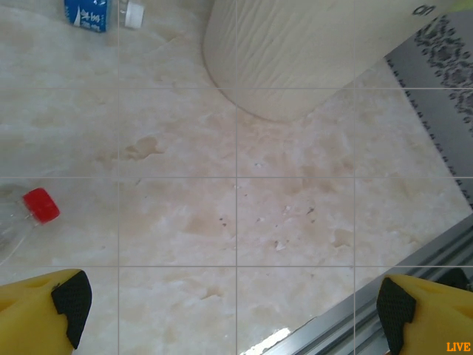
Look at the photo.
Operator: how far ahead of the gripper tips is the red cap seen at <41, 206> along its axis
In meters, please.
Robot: 0.150 m
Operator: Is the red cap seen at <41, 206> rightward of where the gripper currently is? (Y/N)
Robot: N
